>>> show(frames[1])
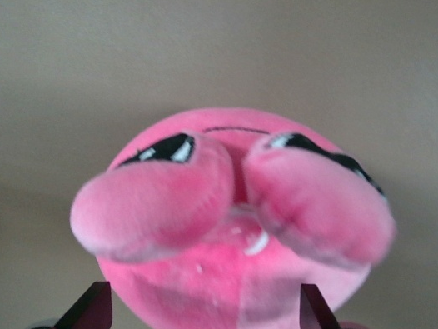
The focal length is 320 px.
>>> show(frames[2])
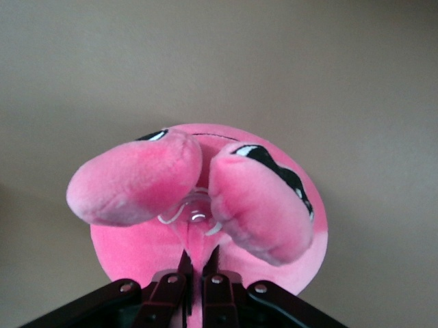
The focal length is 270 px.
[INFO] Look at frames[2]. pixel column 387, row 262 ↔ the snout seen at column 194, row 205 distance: 0.256 meters.
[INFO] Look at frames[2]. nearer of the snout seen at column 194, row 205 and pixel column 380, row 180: The snout seen at column 194, row 205.
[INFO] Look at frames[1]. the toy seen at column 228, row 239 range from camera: 0.145 meters.
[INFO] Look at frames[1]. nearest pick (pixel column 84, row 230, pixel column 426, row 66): Pixel column 84, row 230.
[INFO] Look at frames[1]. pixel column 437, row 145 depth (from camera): 0.254 meters.
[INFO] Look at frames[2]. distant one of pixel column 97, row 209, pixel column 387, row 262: Pixel column 387, row 262.
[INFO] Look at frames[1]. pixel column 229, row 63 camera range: 0.259 meters.
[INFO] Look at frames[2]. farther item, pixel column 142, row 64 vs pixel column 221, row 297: Pixel column 142, row 64.
